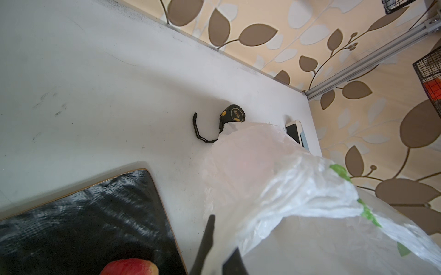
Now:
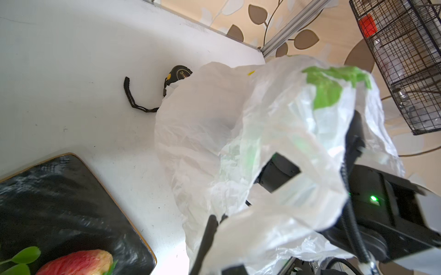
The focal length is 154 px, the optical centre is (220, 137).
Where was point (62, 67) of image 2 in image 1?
[149, 98]
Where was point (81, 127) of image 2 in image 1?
[153, 147]
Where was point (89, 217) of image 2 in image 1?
[146, 228]
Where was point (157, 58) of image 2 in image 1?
[216, 95]
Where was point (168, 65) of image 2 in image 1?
[223, 102]
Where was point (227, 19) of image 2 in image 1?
[278, 65]
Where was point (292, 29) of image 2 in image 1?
[341, 78]
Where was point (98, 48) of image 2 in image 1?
[175, 85]
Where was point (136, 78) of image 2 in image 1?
[198, 111]
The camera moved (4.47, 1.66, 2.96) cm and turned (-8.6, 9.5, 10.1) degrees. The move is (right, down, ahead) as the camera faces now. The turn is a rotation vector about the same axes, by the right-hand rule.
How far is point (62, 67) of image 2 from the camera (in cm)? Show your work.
Match in image 1: (149, 98)
Lens distortion: small, but non-square pixels can throw off triangulation
Depth ~ 24.7 cm
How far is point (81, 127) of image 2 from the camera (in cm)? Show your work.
Match in image 1: (153, 147)
Lens distortion: small
Without the rotation = (153, 147) rotated by (8.6, -9.5, -10.1) degrees = (121, 139)
Disparity in x = 121 - 81 = 40 px
Pixels from centre = 121 - 220 = -99 px
Depth = (focal length * move right - pixels from centre * move ahead) / disparity = (154 * 4.47 - (-99) * 2.96) / 40 = (688.38 - (-293.04)) / 40 = 981.42 / 40 = 24.5 cm
